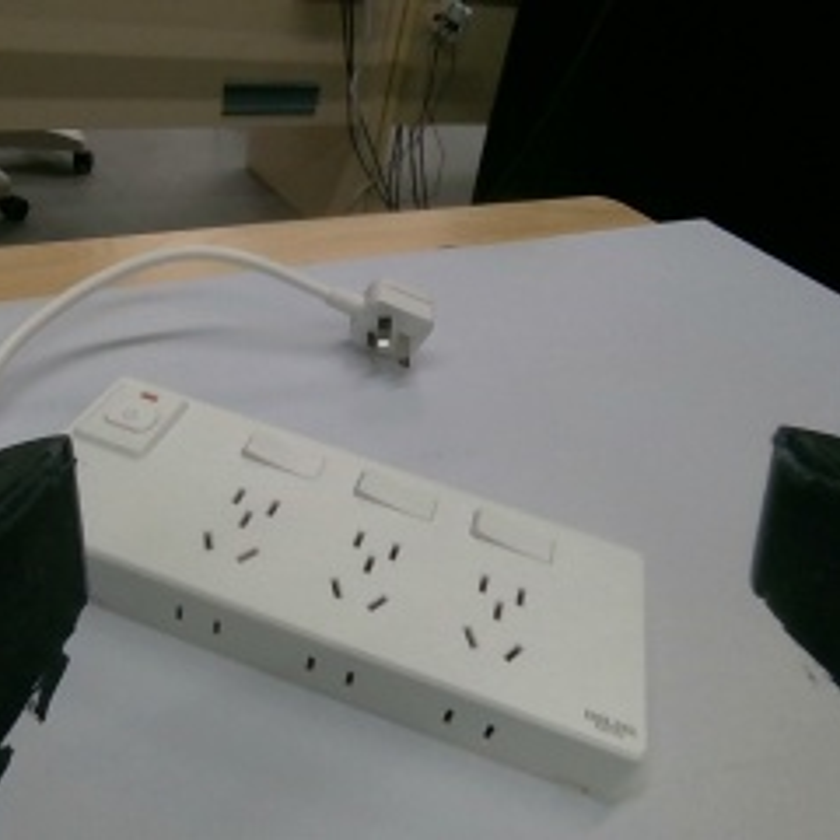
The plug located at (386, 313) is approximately 3.6 cm in width.
